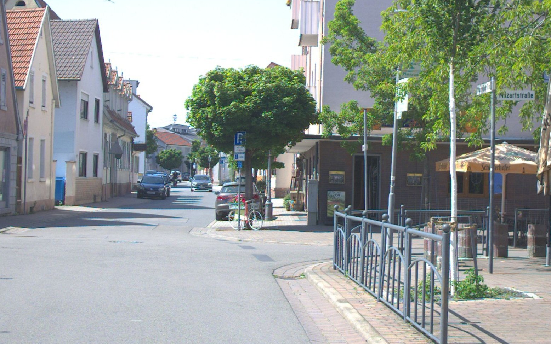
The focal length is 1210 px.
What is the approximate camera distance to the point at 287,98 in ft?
119

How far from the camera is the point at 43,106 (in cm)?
4558

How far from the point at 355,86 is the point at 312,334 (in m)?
28.5

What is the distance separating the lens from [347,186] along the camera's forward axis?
39.5 metres

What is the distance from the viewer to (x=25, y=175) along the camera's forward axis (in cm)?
4286

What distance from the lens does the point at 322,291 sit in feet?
54.8

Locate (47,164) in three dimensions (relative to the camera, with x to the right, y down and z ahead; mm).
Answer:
(-8780, -267, 46618)

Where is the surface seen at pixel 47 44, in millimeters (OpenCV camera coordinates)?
(-8501, -4716, 45063)

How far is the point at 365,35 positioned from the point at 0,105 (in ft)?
40.2

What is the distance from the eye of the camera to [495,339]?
35.5 feet

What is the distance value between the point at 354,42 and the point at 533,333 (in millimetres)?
23834

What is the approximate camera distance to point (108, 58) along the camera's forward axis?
62417 mm

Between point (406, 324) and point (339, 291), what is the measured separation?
145 inches

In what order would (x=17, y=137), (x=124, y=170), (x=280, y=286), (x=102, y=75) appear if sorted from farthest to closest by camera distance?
(x=124, y=170) > (x=102, y=75) > (x=17, y=137) > (x=280, y=286)

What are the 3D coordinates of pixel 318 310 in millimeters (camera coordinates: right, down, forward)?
(496, 1598, 14016)

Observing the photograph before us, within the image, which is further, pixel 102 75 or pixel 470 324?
pixel 102 75

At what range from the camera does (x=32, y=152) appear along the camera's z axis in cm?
4374

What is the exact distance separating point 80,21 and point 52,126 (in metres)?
14.6

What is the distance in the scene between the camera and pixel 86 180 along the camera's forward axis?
55880 millimetres

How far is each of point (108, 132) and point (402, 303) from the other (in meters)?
50.5

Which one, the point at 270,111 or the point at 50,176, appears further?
the point at 50,176

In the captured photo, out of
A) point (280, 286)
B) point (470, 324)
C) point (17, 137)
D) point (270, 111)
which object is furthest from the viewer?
point (17, 137)
